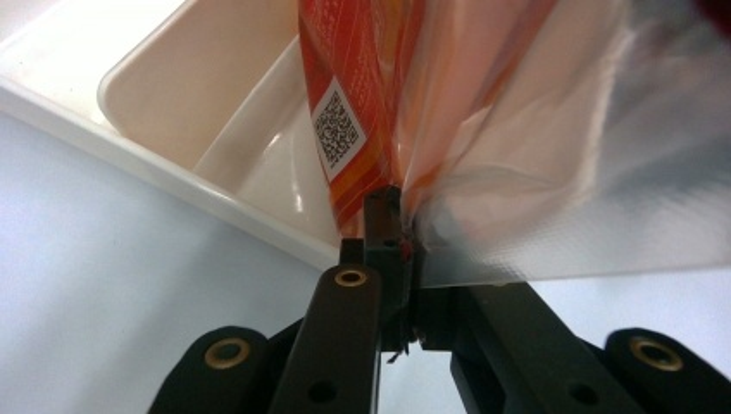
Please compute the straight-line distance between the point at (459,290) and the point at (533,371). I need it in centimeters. approx 2.5 cm
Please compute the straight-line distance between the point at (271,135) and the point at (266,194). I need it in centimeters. approx 3.1 cm
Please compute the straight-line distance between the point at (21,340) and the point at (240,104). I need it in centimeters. approx 12.3 cm
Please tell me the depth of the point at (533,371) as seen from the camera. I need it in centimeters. 5.2 cm, roughly.
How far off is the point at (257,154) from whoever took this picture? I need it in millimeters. Looks like 172 mm.
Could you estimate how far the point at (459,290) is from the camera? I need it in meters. Its depth is about 0.076 m.
